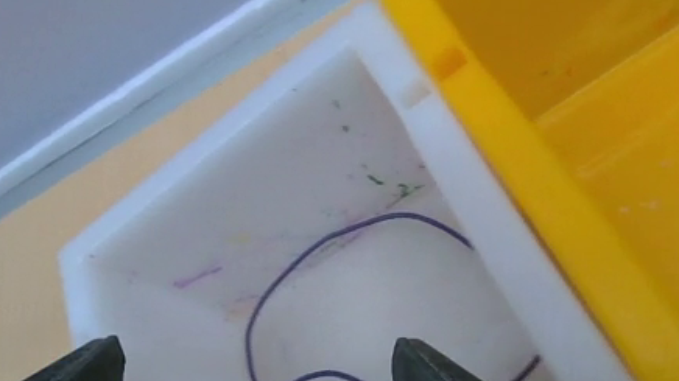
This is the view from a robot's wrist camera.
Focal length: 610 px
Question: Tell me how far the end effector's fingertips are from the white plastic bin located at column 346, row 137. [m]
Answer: Approximately 0.074m.

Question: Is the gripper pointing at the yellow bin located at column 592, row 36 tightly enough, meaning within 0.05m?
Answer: no

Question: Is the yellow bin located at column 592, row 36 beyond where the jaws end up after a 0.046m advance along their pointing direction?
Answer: yes

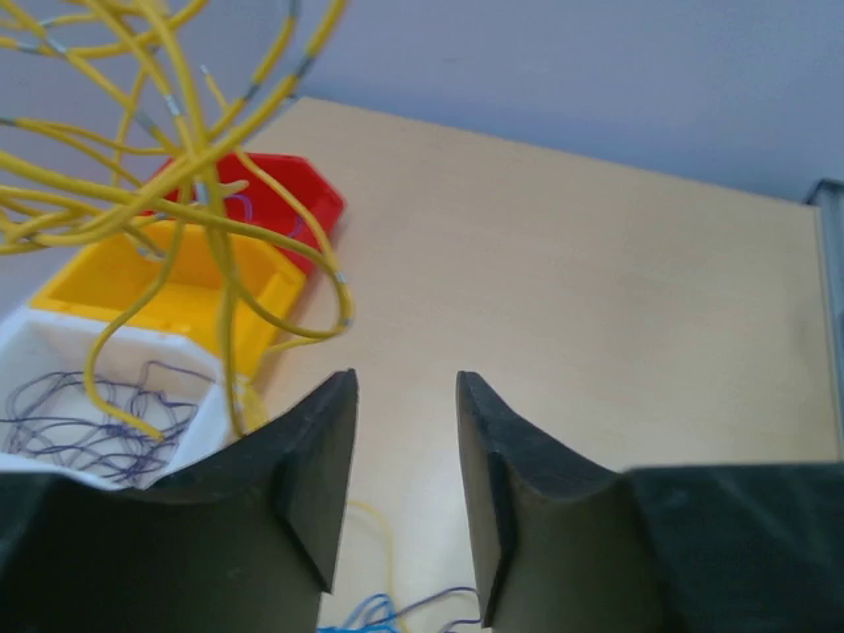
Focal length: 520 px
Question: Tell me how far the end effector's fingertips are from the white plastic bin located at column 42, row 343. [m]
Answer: Approximately 0.393m.

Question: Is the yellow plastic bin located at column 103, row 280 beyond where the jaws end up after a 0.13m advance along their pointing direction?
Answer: yes

